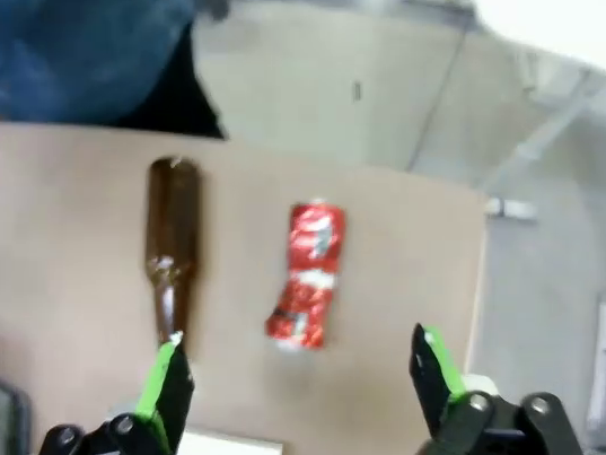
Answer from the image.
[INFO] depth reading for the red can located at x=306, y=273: 34 cm
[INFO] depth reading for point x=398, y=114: 139 cm
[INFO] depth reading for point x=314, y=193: 41 cm
